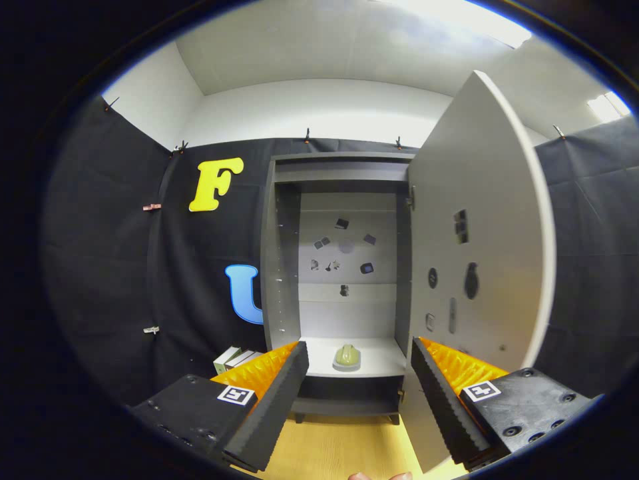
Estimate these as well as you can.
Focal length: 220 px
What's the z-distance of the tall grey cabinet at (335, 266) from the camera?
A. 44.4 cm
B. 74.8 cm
B
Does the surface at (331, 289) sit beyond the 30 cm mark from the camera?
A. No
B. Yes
B
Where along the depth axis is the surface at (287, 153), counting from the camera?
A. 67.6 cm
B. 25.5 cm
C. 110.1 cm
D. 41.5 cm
C
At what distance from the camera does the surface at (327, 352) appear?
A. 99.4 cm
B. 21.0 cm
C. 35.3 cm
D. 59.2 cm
D
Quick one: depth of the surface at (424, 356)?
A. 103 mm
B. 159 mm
A
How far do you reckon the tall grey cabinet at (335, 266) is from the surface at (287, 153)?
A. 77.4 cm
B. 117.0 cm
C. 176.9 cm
A
